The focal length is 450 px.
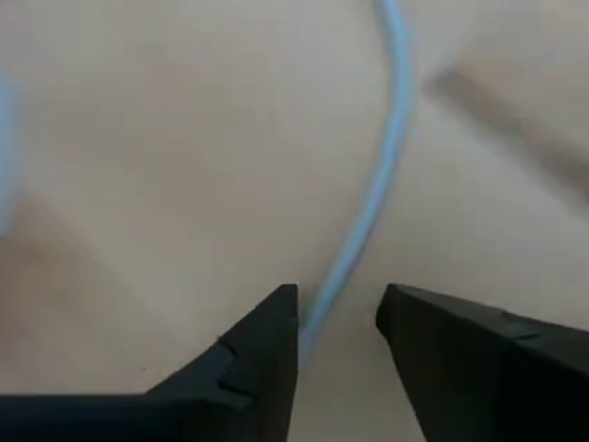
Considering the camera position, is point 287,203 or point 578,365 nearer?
point 578,365

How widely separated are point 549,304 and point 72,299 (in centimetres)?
11.9

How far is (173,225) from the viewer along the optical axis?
116 millimetres

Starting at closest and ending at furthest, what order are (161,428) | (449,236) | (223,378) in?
(161,428) < (223,378) < (449,236)

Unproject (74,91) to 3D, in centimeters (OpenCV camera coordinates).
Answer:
(-6.1, -3.6, 12.5)

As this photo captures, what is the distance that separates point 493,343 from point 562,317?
0.048 metres

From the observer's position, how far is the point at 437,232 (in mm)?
106

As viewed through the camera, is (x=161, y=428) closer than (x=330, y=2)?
Yes

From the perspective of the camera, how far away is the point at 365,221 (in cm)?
10.9

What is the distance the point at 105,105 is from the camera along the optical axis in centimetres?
12.3

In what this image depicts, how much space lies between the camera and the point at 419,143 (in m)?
0.109

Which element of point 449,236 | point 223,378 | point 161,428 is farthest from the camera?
point 449,236

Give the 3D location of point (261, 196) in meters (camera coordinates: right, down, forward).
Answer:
(-0.008, -0.006, 0.113)

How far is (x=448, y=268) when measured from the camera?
104mm

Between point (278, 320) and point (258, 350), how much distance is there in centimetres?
1.2

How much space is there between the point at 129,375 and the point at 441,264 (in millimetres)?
83

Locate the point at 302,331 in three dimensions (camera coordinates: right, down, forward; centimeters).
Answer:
(0.2, 2.7, 10.8)

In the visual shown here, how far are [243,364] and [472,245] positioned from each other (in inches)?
2.56

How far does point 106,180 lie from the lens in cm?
12.0

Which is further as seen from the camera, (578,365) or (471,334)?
(471,334)

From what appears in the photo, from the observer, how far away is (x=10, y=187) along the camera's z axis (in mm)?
125

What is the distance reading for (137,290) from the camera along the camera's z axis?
4.56 inches

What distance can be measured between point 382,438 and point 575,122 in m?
0.087
